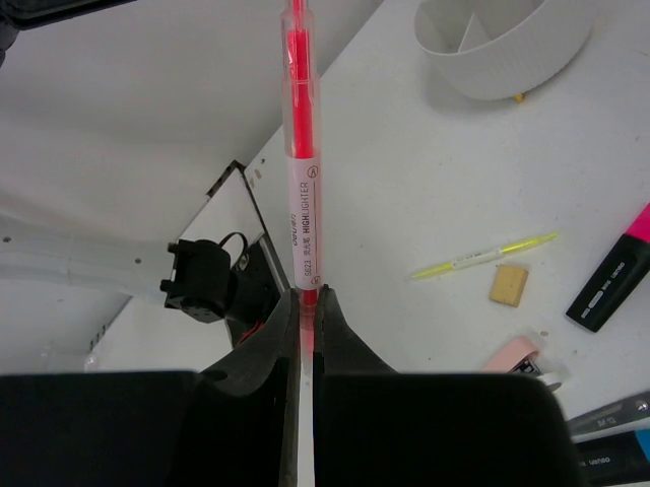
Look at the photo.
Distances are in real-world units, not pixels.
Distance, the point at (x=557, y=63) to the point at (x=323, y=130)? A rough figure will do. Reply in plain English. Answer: Straight line: 330 mm.
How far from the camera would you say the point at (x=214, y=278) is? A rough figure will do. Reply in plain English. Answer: It's roughly 463 mm from the lens.
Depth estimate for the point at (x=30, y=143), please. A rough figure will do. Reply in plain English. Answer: The depth is 618 mm.
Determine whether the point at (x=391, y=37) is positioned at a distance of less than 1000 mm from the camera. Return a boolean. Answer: True
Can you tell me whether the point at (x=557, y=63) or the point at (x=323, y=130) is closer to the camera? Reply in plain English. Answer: The point at (x=557, y=63), I think.
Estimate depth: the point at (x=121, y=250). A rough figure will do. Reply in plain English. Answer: Approximately 432 mm.
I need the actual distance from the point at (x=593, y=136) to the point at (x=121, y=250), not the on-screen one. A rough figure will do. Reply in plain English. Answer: Best guess: 471 mm.
